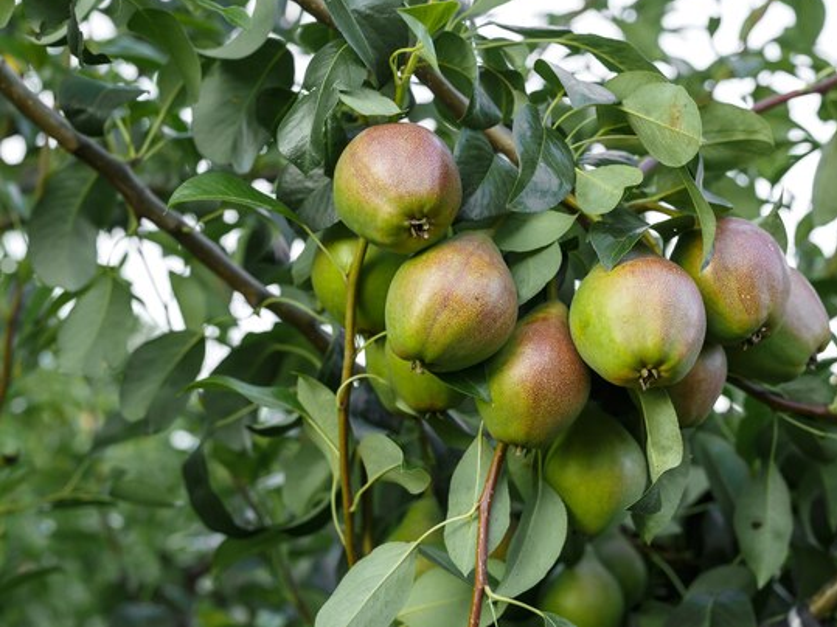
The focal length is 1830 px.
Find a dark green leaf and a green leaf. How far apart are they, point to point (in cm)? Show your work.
Dark green leaf: at (227, 193), depth ≈ 101.4 cm
Green leaf: at (589, 45), depth ≈ 107.1 cm
Difference across the image ≈ 22.2 cm
Depth difference = 107.1 - 101.4 = 5.7 cm
Total distance = sqrt(difference across the image^2 + depth difference^2) = sqrt(22.2^2 + 5.7^2) = 22.9 cm
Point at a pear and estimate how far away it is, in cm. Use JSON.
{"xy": [536, 381], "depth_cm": 96.2}
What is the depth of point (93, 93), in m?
1.22
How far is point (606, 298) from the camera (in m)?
0.95
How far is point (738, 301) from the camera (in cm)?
98.0
